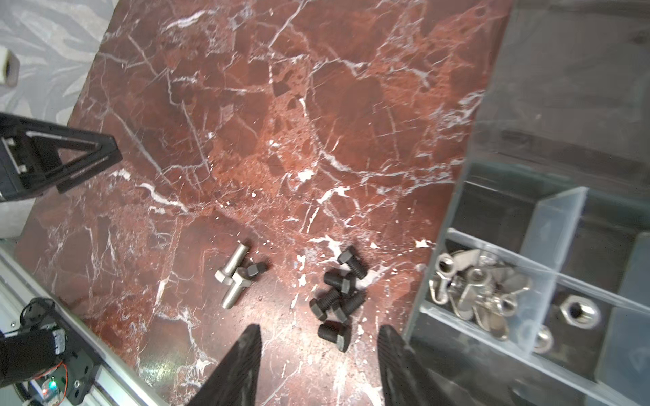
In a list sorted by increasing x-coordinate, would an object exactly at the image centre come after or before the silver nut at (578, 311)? before
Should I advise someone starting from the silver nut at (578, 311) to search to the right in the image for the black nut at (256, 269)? no
